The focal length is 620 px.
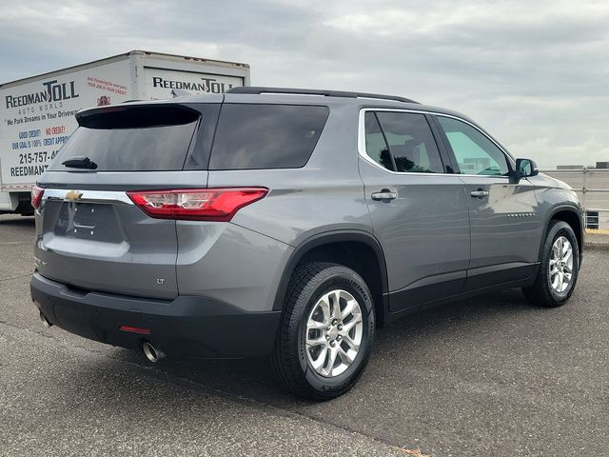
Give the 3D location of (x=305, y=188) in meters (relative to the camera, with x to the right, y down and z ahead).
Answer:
(0.01, -0.22, 3.40)

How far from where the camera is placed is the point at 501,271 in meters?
4.95

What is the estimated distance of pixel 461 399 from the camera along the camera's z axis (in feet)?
11.6

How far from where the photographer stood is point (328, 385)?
138 inches

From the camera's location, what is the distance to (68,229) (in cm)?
352

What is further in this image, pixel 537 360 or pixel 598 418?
pixel 537 360

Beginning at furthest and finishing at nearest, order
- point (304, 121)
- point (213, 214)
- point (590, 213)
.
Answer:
point (590, 213) > point (304, 121) > point (213, 214)

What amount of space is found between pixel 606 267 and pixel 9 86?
11.6 metres

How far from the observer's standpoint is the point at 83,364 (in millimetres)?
4281

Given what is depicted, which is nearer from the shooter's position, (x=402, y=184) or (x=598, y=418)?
(x=598, y=418)

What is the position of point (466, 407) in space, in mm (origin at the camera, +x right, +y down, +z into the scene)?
(898, 993, 3416)

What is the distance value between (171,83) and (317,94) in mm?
6708

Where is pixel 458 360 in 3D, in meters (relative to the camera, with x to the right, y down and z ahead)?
(1.05, 0.90, 4.22)

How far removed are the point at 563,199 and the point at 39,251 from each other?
4.45m

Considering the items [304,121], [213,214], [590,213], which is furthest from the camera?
[590,213]

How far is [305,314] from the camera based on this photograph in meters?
3.37

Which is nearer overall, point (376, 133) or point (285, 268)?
point (285, 268)

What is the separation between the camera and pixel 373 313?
149 inches

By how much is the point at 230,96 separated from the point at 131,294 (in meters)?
1.18

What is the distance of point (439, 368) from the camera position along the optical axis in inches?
160

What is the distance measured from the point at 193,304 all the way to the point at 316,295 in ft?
2.39

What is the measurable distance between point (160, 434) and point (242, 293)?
33.1 inches

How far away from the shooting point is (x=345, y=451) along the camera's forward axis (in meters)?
2.93
